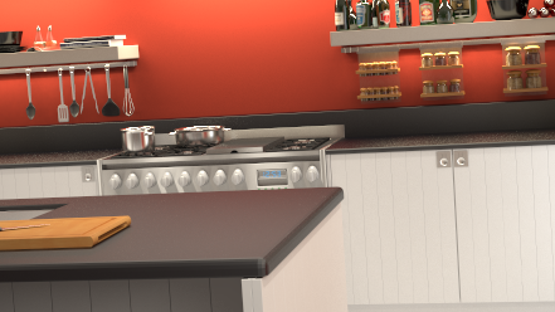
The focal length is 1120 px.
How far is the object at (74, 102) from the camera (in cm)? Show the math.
Opposite edges: (70, 69), (76, 117)
Physical size ≈ 30.7 cm
Apparent size = sqrt((76 - 70)^2 + (117 - 69)^2) = 48 px
Depth = focal length * physical size / apparent size = 1120 * 30.7 / 48 = 716.3 cm
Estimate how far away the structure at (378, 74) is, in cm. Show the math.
Opposite edges: (378, 46), (378, 102)
Physical size ≈ 33.3 cm
Apparent size = 102 - 46 = 56 px
Depth = focal length * physical size / apparent size = 1120 * 33.3 / 56 = 666.0 cm
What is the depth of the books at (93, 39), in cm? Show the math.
Opposite edges: (60, 42), (125, 39)
Physical size ≈ 40.2 cm
Apparent size = sqrt((125 - 60)^2 + (42 - 39)^2) = 65 px
Depth = focal length * physical size / apparent size = 1120 * 40.2 / 65 = 692.7 cm
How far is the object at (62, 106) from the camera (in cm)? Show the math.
Opposite edges: (59, 68), (59, 123)
Physical size ≈ 35.2 cm
Apparent size = 123 - 68 = 55 px
Depth = focal length * physical size / apparent size = 1120 * 35.2 / 55 = 716.8 cm
